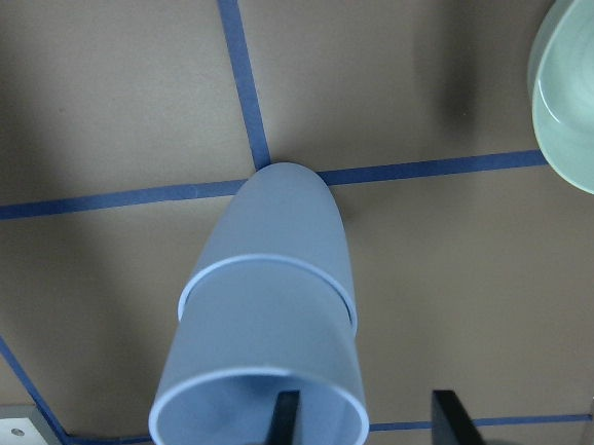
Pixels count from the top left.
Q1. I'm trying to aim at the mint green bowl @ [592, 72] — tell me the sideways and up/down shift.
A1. Slide 12.2 cm to the right and 13.7 cm up.

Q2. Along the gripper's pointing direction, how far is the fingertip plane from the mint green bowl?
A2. Roughly 10.1 cm.

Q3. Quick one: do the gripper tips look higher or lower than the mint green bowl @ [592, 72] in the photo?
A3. The gripper tips are lower in the photo.

